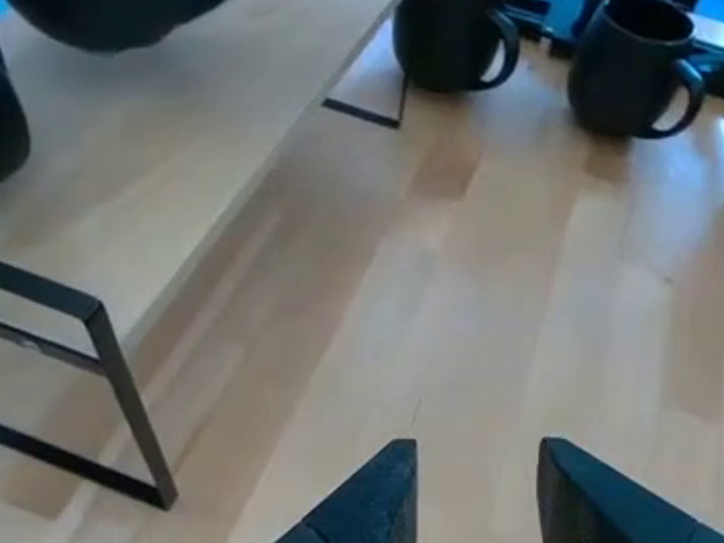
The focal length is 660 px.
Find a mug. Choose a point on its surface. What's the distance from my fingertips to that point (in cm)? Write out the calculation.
Where the fingertips would meet: pixel (474, 463), depth ≈ 11.0 cm
Mug: pixel (633, 66), depth ≈ 57.7 cm
Ahead = object depth - fingertip depth = 57.7 - 11.0 = 46.7 cm
Right of the fingertips ≈ 18.3 cm
Down from the fingertips ≈ -26.7 cm
Straight-line distance = sqrt(ahead^2 + right^2 + down^2) = sqrt(46.7^2 + 18.3^2 + (-26.7)^2) = 56.8 cm
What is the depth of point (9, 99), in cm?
24.8
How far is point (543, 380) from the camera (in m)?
0.471
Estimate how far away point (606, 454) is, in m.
0.444
